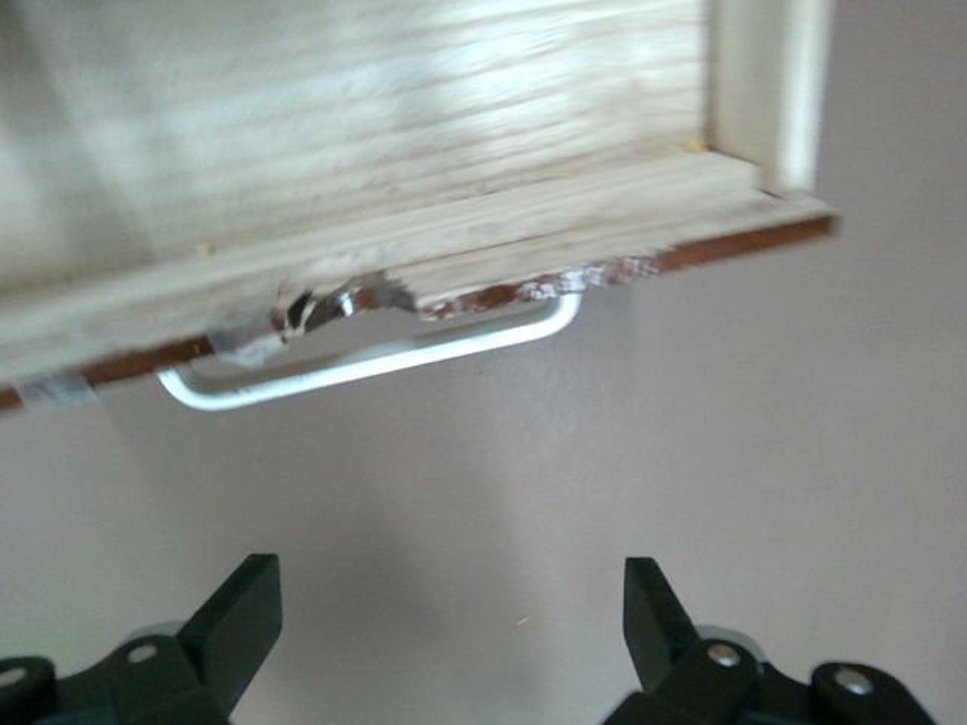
I need to line up with the white handle at [203, 393]. How far sideways? Tell me briefly. Roughly 14.8 centimetres to the left for the white handle at [203, 393].
After a 20 centimetres push forward along its pointing axis, is the end effector still shy of the white handle at [203, 393]? No.
